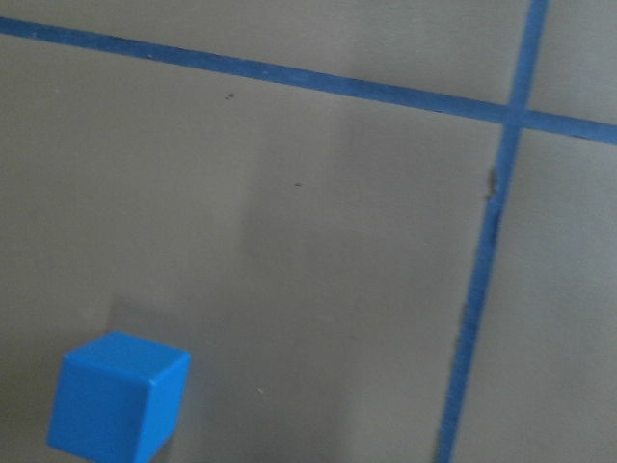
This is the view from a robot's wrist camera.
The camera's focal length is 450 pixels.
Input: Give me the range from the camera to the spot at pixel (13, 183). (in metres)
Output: about 0.28 m
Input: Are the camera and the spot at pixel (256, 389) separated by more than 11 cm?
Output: yes
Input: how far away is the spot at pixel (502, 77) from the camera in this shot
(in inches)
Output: about 10 in
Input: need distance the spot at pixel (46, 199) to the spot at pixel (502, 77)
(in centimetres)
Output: about 28 cm
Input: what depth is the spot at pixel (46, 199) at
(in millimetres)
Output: about 276 mm
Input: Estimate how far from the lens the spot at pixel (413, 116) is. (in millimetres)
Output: about 252 mm
